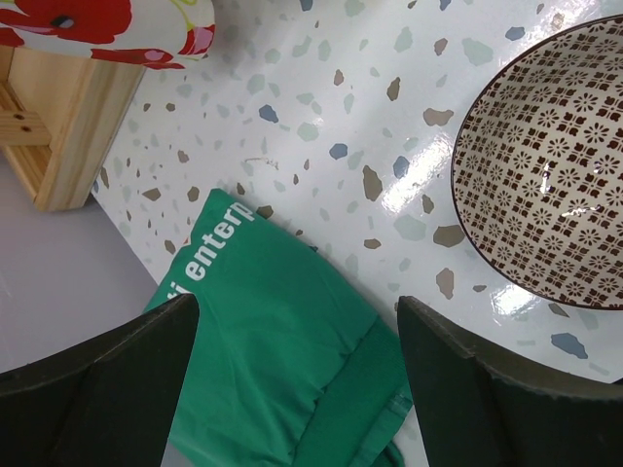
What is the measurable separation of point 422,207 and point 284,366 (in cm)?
15.6

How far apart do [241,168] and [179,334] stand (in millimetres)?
241

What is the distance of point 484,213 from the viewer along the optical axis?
0.635ft

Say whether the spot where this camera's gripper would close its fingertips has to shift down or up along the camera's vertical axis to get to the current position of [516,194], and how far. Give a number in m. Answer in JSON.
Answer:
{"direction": "up", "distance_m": 0.048}

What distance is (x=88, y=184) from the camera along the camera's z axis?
47.0 centimetres

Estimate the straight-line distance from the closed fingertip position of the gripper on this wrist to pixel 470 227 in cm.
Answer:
9.7

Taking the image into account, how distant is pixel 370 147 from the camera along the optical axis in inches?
10.95

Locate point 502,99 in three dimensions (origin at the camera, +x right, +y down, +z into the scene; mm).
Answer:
(86, -63, 174)

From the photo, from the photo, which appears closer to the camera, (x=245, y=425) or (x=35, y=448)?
(x=35, y=448)

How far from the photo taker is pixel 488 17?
0.223 meters

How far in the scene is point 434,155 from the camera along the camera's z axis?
25.5 cm

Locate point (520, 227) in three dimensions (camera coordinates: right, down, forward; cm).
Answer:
(10.9, -0.5, 20.2)

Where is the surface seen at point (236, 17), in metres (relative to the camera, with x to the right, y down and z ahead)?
(-0.069, -0.184, 0.315)

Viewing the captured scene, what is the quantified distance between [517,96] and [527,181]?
51 mm

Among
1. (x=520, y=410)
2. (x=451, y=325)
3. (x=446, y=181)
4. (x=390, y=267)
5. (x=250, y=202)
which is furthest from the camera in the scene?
(x=250, y=202)

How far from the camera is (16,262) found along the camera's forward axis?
1.340ft

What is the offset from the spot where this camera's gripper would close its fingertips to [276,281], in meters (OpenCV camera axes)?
(-0.023, 0.010, 0.143)

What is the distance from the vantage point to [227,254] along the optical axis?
30.1 cm

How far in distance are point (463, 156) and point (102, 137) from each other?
1.317ft

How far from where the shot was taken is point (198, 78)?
1.153ft

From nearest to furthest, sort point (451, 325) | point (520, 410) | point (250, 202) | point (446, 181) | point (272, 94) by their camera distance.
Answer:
1. point (520, 410)
2. point (451, 325)
3. point (446, 181)
4. point (272, 94)
5. point (250, 202)

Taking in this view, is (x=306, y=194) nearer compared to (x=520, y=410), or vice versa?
(x=520, y=410)

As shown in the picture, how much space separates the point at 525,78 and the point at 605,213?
0.085 meters

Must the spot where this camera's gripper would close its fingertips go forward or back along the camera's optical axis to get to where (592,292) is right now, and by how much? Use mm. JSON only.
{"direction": "forward", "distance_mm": 20}

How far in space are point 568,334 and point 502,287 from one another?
0.046m

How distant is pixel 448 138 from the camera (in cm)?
24.9
